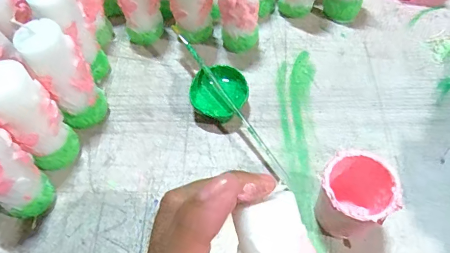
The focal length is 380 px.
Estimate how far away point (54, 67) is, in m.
0.308
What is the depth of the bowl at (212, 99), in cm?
36.2
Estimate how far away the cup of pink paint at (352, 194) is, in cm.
28.0
